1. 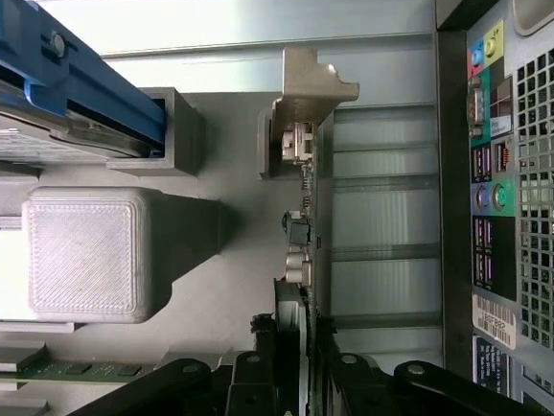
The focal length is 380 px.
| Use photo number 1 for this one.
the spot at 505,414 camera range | 80mm |
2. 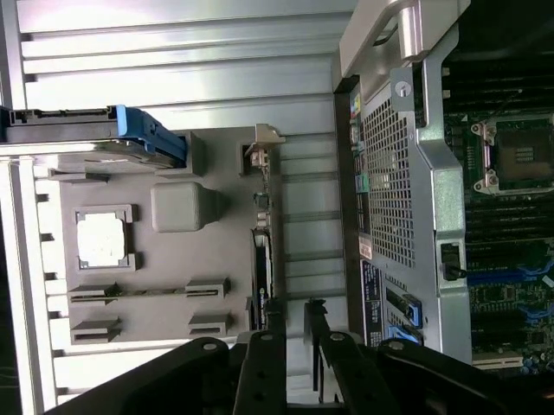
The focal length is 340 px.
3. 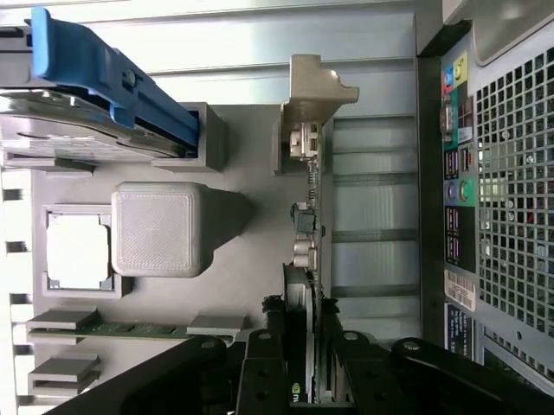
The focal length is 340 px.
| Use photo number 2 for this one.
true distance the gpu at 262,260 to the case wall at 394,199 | 107mm |
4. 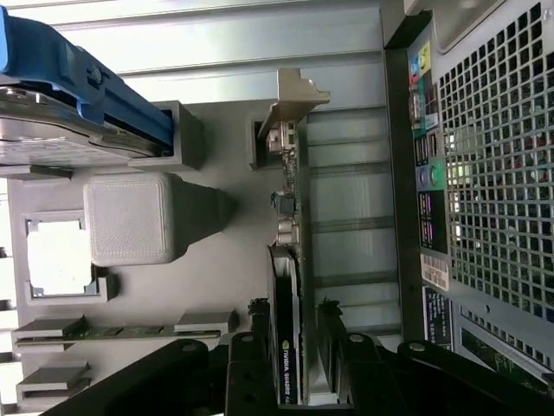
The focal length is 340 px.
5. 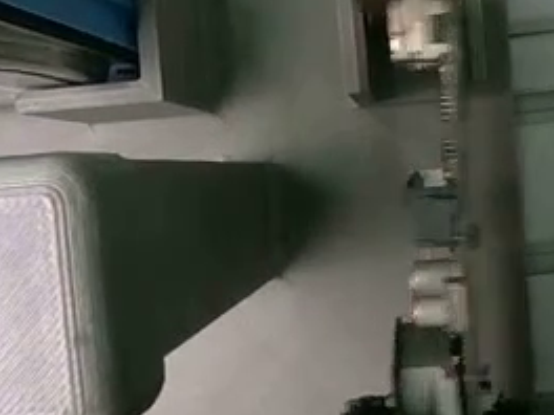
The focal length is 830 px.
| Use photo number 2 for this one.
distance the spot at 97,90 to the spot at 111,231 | 144mm |
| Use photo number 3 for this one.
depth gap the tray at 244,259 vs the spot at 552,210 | 113mm |
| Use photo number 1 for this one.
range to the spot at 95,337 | 216mm |
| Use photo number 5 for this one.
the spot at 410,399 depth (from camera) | 141mm |
